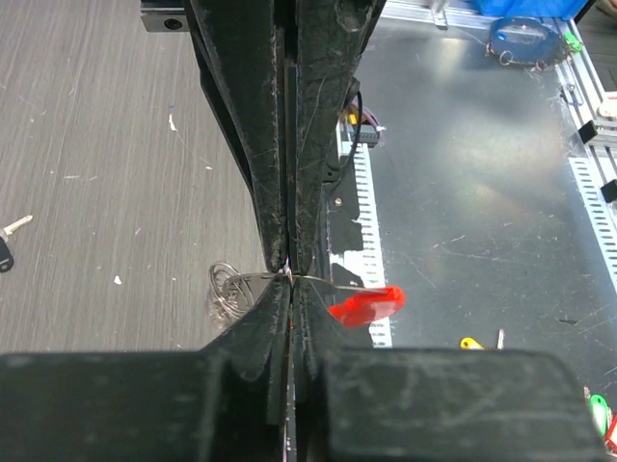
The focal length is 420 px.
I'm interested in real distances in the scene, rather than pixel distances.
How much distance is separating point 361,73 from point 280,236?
615mm

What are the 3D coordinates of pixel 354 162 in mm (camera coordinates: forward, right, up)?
(595, 65, 98)

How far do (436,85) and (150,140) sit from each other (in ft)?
1.513

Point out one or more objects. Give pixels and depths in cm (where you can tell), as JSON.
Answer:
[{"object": "keyring", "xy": [364, 307]}, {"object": "worktop", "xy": [32, 115], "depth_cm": 53.8}]

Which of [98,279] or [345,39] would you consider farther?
[98,279]

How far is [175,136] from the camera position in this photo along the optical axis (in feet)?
1.851

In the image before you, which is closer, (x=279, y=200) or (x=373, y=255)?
(x=279, y=200)

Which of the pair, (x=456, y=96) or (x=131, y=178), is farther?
(x=456, y=96)

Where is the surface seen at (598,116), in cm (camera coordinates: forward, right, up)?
(72.6, 49.8, 19.6)

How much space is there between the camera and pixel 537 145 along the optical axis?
0.676m

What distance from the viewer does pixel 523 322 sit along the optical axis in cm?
53.6

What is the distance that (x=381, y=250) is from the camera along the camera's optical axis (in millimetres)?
543

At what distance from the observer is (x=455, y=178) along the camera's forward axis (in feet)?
2.022

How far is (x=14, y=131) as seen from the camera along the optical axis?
1.720 ft

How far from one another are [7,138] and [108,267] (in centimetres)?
22.8

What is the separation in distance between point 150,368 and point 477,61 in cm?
82.8

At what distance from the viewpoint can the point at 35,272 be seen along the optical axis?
456 millimetres

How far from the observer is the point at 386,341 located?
493mm
